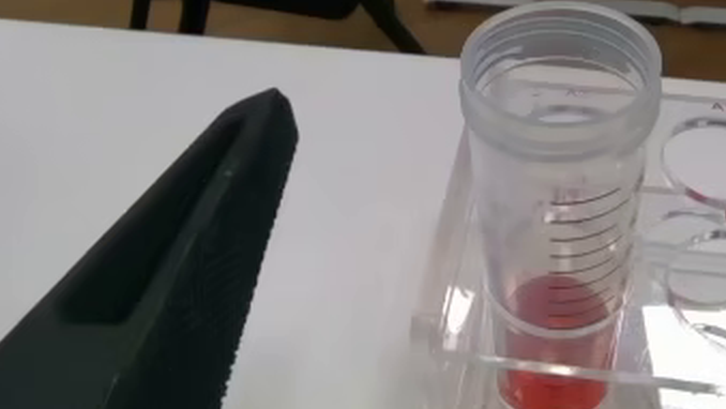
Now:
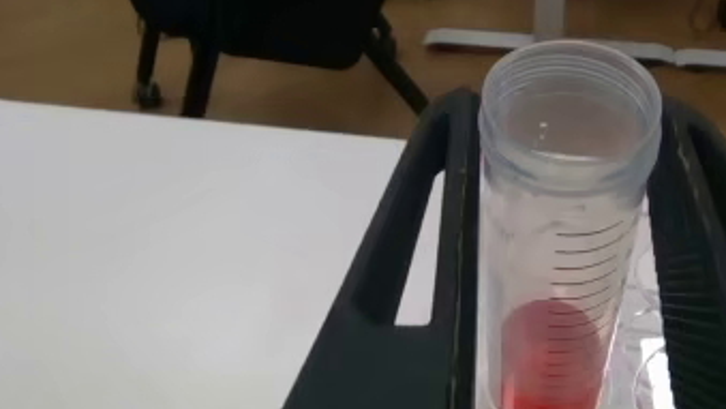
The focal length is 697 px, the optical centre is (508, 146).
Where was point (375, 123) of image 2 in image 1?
hidden
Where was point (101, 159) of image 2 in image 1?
[63, 72]
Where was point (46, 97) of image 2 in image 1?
hidden
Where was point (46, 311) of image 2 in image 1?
out of view
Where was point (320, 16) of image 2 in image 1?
out of view
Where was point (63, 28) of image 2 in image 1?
out of view
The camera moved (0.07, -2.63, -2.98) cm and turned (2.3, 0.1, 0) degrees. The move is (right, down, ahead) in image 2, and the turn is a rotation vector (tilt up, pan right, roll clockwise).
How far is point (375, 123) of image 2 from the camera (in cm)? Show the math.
Same point in image 1: hidden, so can't triangulate
Estimated depth ≈ 146.9 cm
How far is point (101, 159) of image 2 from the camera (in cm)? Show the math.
Same point in image 1: (63, 72)
Lens distortion: small
With the camera's turn undone = (63, 72) rotated by (-2.3, -0.1, 0) degrees = (63, 100)
Shift in y = 100 - 159 = -59 px
Pixels from centre = 100 - 146 = -46 px
Depth = (focal length * move down - pixels from centre * move ahead) / shift = (697 * (-2.63) - (-46) * (-2.98)) / (-59) = (-1833.11 - 137.08) / (-59) = -1970.19 / (-59) = 33.4 cm
